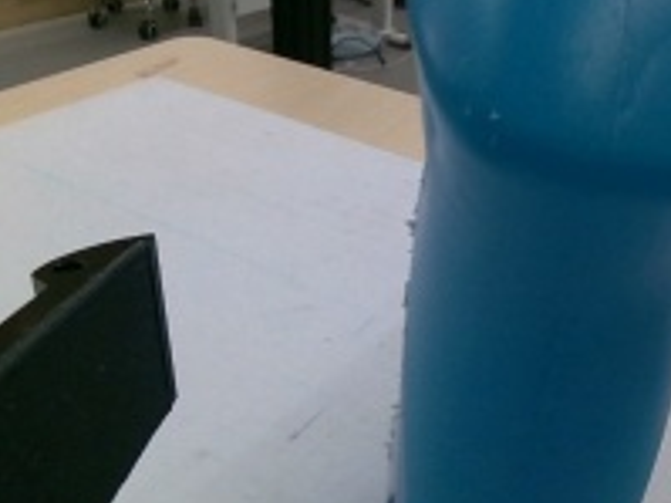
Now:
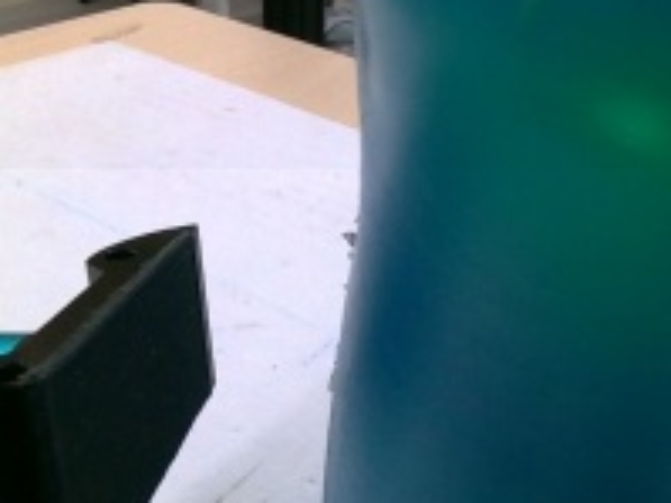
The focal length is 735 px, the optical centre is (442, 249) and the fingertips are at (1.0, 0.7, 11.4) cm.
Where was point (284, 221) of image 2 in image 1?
[326, 224]
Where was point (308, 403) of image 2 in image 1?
[358, 365]
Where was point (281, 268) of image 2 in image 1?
[326, 263]
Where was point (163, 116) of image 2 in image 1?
[213, 141]
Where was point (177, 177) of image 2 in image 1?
[233, 191]
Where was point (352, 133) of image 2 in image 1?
[374, 151]
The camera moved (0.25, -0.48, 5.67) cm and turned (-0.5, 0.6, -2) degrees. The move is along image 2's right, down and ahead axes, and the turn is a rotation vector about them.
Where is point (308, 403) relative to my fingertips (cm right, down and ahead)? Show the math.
In image 1: (358, 365)
Lens distortion: small
Corrected for the turn = (358, 365) rotated by (0.5, -0.6, 2) degrees = (346, 355)
Shift in y = 355 - 403 = -48 px
Pixels from centre = 355 - 249 = 106 px
Depth = (focal length * move down - pixels from centre * move ahead) / shift = (735 * (-0.48) - 106 * 5.67) / (-48) = (-352.8 - 601.02) / (-48) = -953.82 / (-48) = 19.9 cm
Right of the camera = (x - centre x) * depth / focal length = (308 - 442) * 19.9 / 735 = -3.6 cm
Down from the camera = (y - centre y) * depth / focal length = (403 - 249) * 19.9 / 735 = 4.2 cm
Offset = (right, down, depth) - fingertips = (-3.6, 4.2, 19.9) - (1.0, 0.7, 11.4) = (-4.6, 3.5, 8.5) cm
Between the fingers? no
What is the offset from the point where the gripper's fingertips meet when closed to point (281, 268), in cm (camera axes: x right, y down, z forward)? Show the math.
In image 1: (326, 263)
Lens distortion: small
Corrected for the turn = (326, 263) rotated by (0.5, -0.6, 2) degrees = (318, 252)
Shift in x = 318 - 281 = 37 px
Pixels from centre = 318 - 442 = -124 px
Depth = (focal length * move right - pixels from centre * move ahead) / shift = (735 * 0.25 - (-124) * 5.67) / 37 = (183.75 - (-703.08)) / 37 = 886.83 / 37 = 24.0 cm
Right of the camera = (x - centre x) * depth / focal length = (281 - 442) * 24.0 / 735 = -5.3 cm
Down from the camera = (y - centre y) * depth / focal length = (268 - 249) * 24.0 / 735 = 0.6 cm
Offset = (right, down, depth) - fingertips = (-5.3, 0.6, 24.0) - (1.0, 0.7, 11.4) = (-6.3, -0.1, 12.6) cm
Between the fingers? no
